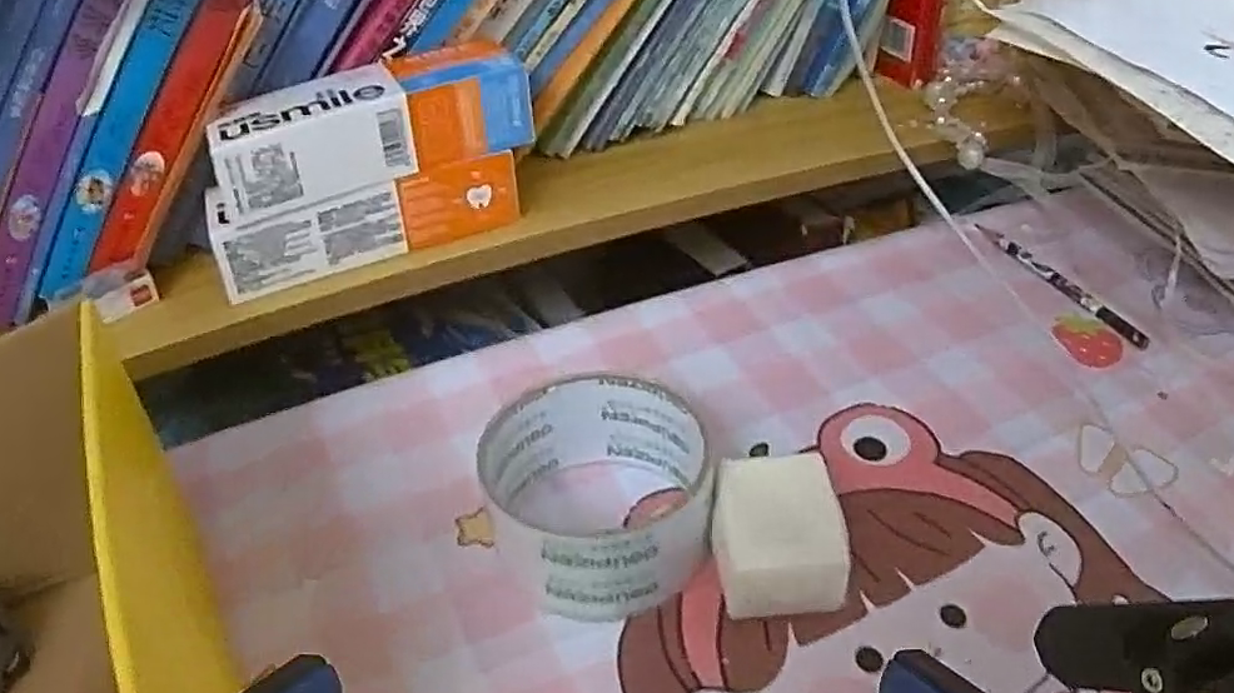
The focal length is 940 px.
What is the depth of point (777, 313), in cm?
45.0
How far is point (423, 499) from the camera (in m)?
0.37
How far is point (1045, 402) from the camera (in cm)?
39.4
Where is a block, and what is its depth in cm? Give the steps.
Position in the image: (781, 527)
Opposite edges: (773, 457), (786, 614)
Apparent size = sqrt((786 - 773)^2 + (614 - 457)^2) = 158 px
True size: about 5.7 cm
Depth = focal length * true size / apparent size = 940 * 5.7 / 158 = 33.9 cm
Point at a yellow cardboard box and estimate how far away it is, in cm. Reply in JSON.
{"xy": [16, 470], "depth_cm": 29.9}
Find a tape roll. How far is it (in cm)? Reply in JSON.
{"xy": [565, 425], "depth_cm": 36.4}
